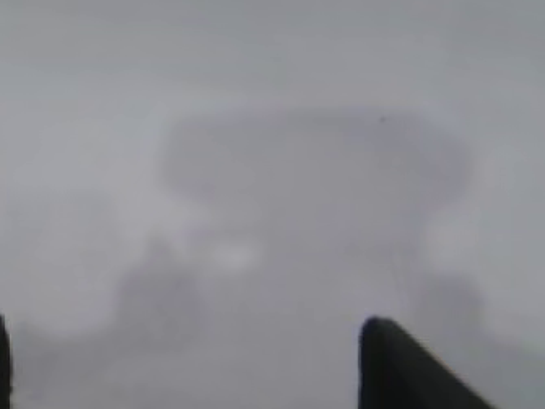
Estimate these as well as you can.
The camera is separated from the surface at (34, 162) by 10.5 in.
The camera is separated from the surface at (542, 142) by 10.1 in.
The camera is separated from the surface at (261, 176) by 10.3 in.
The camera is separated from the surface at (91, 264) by 10.3 in.
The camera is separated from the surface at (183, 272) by 10.2 in.
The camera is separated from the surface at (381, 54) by 10.3 in.
